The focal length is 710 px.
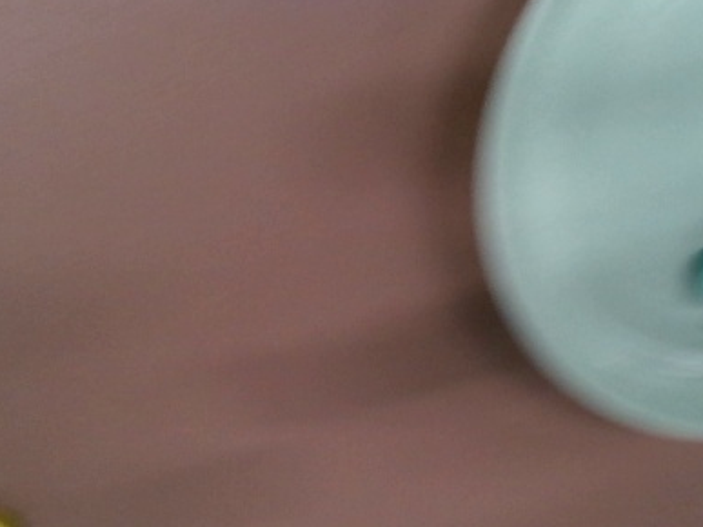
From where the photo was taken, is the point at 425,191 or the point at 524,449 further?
the point at 524,449

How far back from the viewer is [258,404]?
26.8cm

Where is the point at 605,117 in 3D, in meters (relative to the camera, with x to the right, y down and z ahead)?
(0.084, -0.048, 0.232)

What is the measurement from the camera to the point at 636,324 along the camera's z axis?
0.254m

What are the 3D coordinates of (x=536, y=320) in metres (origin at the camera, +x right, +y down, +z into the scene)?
(0.063, 0.019, 0.235)

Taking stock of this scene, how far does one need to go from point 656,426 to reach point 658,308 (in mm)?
43

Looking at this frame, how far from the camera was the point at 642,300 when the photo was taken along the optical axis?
0.252 meters

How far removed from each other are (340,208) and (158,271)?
0.224 feet

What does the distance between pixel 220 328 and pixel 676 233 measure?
6.56 inches

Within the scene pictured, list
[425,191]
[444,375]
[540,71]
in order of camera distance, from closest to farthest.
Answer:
[540,71] → [425,191] → [444,375]

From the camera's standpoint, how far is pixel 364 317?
0.257 m

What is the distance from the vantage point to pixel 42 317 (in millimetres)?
256

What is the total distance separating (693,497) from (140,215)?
9.78 inches

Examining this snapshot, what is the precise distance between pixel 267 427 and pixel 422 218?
3.98 inches

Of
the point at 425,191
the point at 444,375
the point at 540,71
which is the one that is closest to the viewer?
the point at 540,71

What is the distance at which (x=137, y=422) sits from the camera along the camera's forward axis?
0.886 ft

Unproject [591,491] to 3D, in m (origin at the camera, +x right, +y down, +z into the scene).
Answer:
(0.100, 0.095, 0.284)

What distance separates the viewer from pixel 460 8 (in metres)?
0.226

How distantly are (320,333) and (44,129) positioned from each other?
0.379ft

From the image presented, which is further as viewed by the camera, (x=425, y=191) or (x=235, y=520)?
(x=235, y=520)

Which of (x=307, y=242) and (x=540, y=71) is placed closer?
(x=540, y=71)

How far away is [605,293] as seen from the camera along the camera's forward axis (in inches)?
9.86

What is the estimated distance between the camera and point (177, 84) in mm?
232
